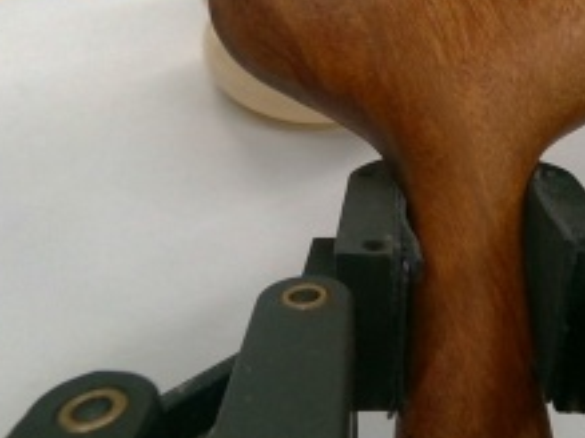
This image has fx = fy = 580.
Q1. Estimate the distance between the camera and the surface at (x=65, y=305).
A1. 0.199m

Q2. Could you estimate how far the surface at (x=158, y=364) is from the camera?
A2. 0.183m

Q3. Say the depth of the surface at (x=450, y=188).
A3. 0.088m

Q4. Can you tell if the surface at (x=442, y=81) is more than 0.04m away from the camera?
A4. yes

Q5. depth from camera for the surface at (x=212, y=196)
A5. 0.236m

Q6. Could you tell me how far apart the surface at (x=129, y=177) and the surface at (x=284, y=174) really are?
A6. 0.061m

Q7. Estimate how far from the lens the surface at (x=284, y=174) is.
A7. 0.246m

